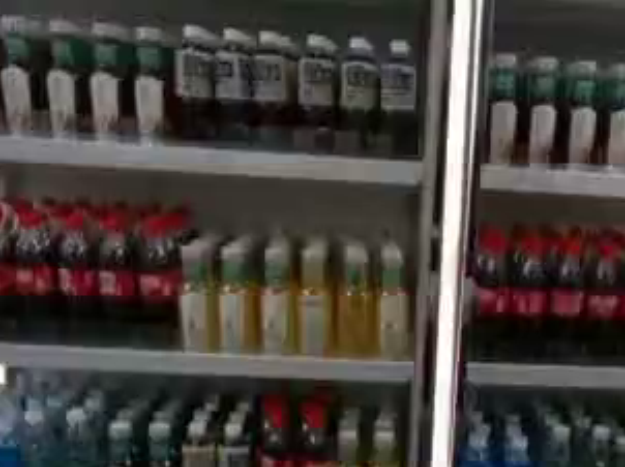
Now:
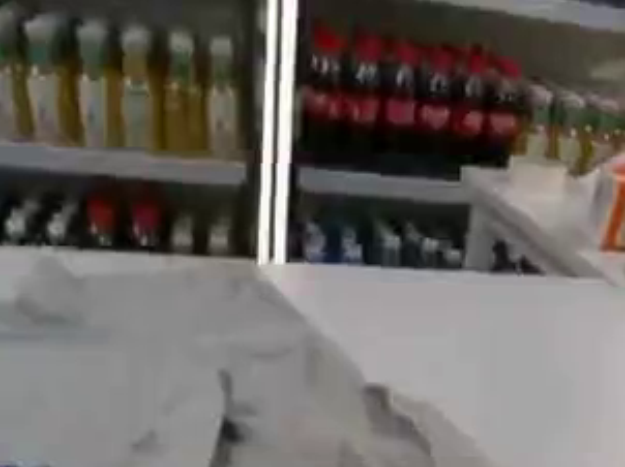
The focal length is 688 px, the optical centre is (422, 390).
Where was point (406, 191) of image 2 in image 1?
[576, 379]
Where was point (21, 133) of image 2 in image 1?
[210, 343]
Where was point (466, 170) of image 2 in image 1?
out of view
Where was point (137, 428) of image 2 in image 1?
out of view
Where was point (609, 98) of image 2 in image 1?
out of view
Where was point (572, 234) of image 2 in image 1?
out of view
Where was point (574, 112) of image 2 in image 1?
out of view
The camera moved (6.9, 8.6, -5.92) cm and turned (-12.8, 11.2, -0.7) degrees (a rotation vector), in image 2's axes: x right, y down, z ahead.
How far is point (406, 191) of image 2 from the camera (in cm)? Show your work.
Match in image 1: (576, 379)
Lens distortion: small
Without the rotation = (576, 379) rotated by (12.8, -11.2, 0.7) degrees = (442, 225)
Shift in x = 442 - 406 = 36 px
Pixels from centre = 442 - 422 = 20 px
Depth = (focal length * move right - pixels from centre * move ahead) / shift = (688 * 6.9 - 20 * (-5.92)) / 36 = (4747.2 - (-118.4)) / 36 = 4865.6 / 36 = 135.2 cm
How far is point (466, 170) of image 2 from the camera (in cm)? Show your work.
Match in image 1: out of view, so can't triangulate
Depth ≈ 119.8 cm
